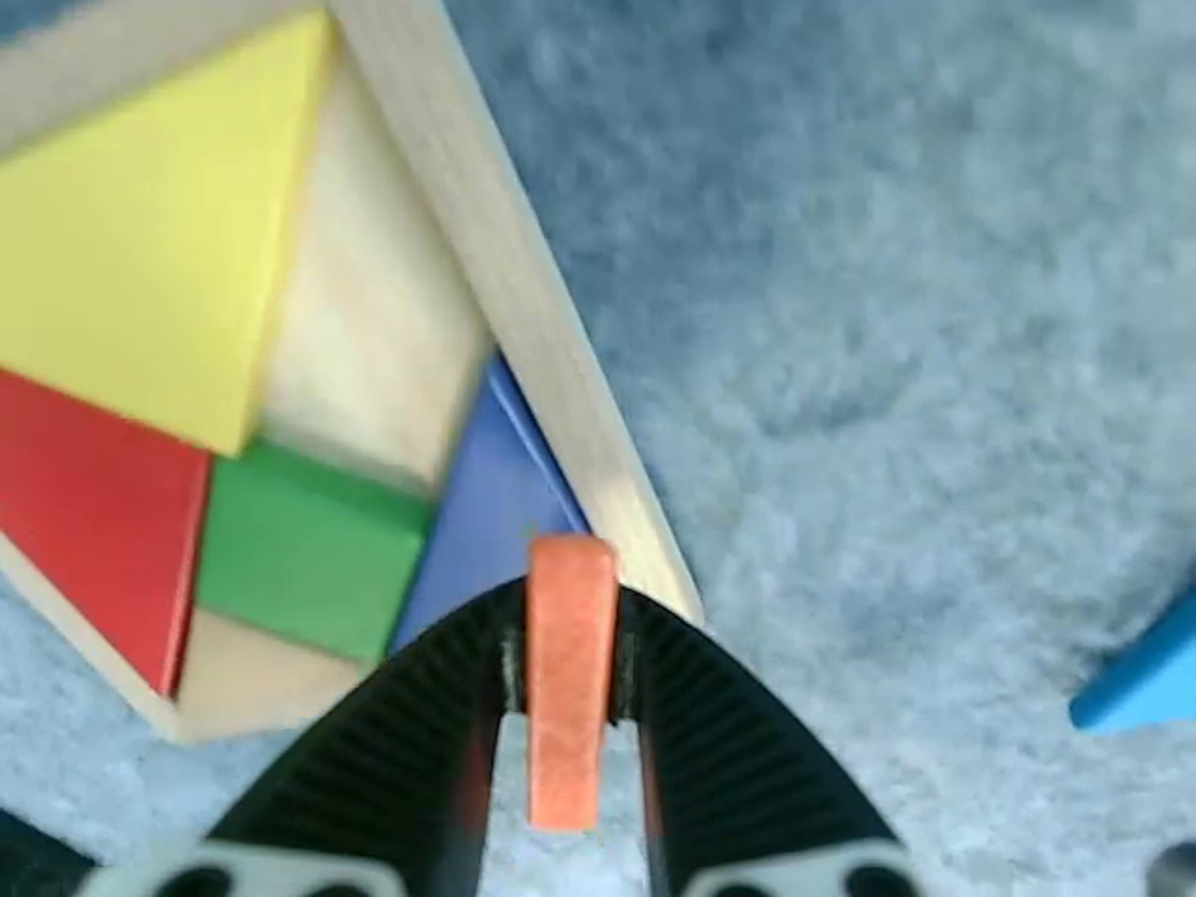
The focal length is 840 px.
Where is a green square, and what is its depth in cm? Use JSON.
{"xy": [309, 550], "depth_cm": 14.4}
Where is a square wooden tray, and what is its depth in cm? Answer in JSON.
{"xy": [507, 281], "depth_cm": 11.5}
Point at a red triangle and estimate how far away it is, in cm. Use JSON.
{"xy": [94, 542], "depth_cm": 14.9}
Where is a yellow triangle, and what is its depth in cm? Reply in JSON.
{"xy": [170, 225], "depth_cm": 11.5}
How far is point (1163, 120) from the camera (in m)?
0.104
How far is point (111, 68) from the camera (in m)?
0.105
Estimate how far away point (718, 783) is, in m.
0.087
